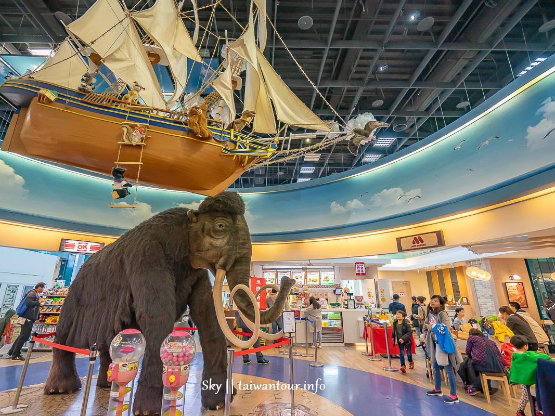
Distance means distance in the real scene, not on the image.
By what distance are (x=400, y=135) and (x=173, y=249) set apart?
1066 cm

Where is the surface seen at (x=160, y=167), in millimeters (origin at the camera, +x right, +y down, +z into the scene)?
(-1251, -431, 2803)

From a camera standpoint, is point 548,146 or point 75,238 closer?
point 548,146

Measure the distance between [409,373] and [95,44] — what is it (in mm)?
8080

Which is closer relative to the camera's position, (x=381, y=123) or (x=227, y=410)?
(x=227, y=410)

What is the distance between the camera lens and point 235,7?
20.3 feet

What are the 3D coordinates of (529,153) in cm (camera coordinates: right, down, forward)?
(527, -115, 593)

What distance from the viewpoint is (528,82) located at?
19.8 ft

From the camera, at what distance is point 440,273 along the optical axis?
1459cm

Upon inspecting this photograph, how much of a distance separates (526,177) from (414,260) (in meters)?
8.89

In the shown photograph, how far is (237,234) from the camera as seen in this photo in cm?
285

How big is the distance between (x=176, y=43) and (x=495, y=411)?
709 cm

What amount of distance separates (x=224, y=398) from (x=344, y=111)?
348 inches

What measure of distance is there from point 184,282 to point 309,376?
140 inches

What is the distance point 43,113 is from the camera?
2.46 metres

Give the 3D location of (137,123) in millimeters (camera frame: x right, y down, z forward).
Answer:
(-1450, -873, 2696)

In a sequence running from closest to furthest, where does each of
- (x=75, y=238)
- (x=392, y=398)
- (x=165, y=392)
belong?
(x=165, y=392)
(x=392, y=398)
(x=75, y=238)

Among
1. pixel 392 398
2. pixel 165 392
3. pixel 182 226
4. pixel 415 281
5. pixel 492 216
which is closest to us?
pixel 165 392

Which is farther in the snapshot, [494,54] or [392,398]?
[494,54]

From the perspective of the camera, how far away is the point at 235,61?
15.8 ft

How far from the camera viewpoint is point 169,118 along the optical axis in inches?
116

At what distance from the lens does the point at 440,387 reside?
451 centimetres

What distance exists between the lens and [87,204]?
9.46m
